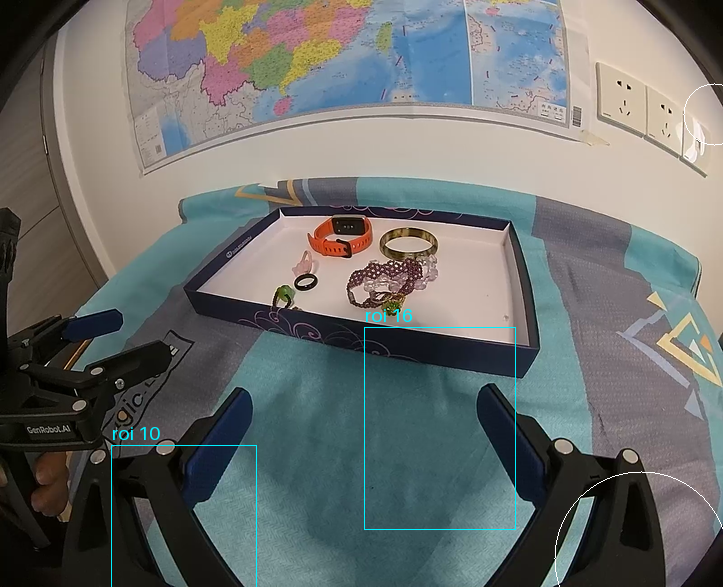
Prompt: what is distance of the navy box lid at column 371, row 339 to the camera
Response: I'd say 7.0 in.

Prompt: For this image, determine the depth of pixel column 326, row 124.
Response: The depth is 13.3 in.

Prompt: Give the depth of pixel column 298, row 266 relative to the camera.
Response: I'd say 10.5 in.

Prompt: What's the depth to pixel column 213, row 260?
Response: Roughly 10.2 in.

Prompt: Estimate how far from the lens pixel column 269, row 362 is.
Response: Depth: 7.7 in.

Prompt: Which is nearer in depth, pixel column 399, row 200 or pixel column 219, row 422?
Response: Should be pixel column 219, row 422.

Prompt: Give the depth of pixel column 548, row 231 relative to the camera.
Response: The camera is 12.0 in from pixel column 548, row 231.

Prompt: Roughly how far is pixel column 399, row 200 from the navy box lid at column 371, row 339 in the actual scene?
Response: Somewhere around 10.1 in.

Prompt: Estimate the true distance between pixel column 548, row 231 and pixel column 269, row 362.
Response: Close to 14.6 in.

